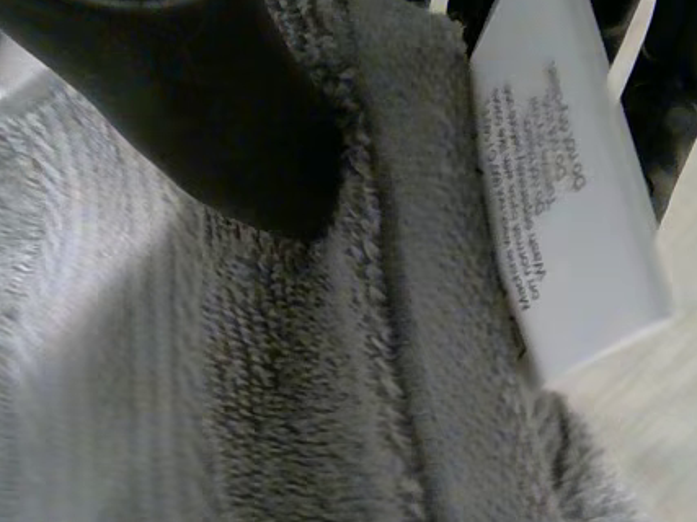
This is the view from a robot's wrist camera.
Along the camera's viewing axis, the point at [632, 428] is 21.4 in out.
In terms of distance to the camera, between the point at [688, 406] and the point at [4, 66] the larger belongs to the point at [4, 66].
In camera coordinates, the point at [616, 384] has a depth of 21.6 in.
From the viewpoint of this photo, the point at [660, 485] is 20.9 in away.
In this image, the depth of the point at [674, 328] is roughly 20.8 in.
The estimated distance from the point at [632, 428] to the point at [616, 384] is 1.6 in.
